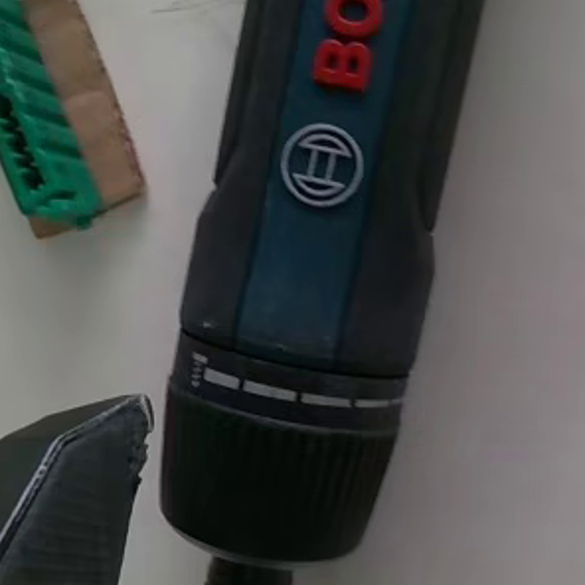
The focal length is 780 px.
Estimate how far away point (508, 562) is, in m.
0.14
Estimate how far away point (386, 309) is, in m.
0.12
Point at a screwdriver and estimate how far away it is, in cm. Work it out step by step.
Position in the image: (311, 259)
Endpoints: (183, 325), (410, 370)
Size in pixels = sqrt((410 - 183)^2 + (370 - 325)^2) = 231 px
Physical size: about 3.6 cm
Depth = focal length * physical size / size in pixels = 780 * 3.6 / 231 = 12.2 cm
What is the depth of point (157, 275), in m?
0.15
